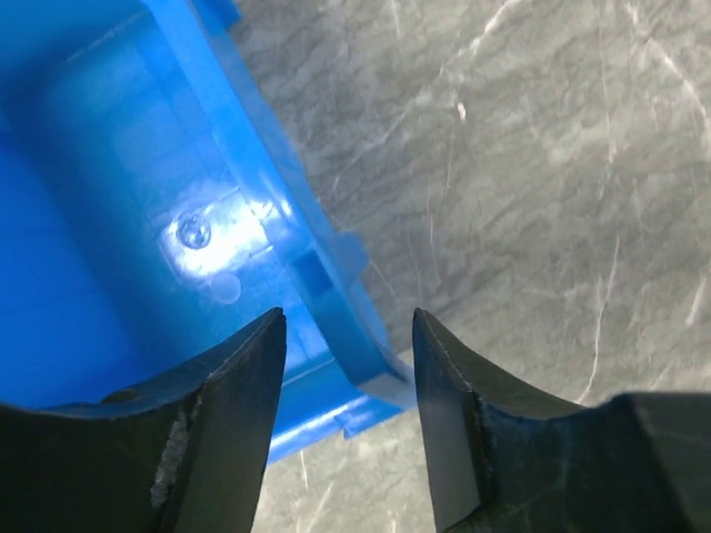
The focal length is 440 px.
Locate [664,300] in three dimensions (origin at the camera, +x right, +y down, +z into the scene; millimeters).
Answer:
(151, 18, 217)

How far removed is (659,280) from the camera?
21.6cm

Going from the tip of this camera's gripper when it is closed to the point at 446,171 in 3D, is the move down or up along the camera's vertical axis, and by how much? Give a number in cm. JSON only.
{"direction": "up", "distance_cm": 6.5}

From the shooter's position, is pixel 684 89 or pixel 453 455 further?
pixel 684 89

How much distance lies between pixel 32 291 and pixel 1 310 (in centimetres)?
1.8

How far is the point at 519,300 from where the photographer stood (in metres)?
0.22

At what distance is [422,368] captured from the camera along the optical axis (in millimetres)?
116

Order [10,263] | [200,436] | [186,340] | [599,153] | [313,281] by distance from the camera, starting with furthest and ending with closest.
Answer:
1. [186,340]
2. [599,153]
3. [10,263]
4. [313,281]
5. [200,436]

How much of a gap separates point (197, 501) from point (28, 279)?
17.8 cm

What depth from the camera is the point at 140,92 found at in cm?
22.4

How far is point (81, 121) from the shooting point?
0.23 meters

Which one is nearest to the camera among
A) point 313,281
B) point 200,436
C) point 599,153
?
point 200,436

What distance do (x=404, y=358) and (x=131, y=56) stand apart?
0.21m

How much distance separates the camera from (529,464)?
49 millimetres

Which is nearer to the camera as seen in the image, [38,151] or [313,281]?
[313,281]

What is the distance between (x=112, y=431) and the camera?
0.05 metres

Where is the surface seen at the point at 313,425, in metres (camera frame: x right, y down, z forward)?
(-0.020, 0.066, 0.177)

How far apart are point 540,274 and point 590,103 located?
8.7cm

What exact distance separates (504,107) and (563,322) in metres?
0.11

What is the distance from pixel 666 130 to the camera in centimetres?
20.9

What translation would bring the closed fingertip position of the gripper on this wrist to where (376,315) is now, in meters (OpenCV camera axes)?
(0.011, 0.008, 0.072)

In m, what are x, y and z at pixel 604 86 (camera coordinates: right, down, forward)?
(0.117, -0.086, 0.209)

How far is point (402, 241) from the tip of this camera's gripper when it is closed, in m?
0.08

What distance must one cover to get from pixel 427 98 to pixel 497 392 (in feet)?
0.57

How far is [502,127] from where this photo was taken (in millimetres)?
215

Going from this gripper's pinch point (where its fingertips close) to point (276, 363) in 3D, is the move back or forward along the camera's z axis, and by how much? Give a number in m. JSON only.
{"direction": "back", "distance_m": 0.023}

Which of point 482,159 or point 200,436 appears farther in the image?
point 482,159
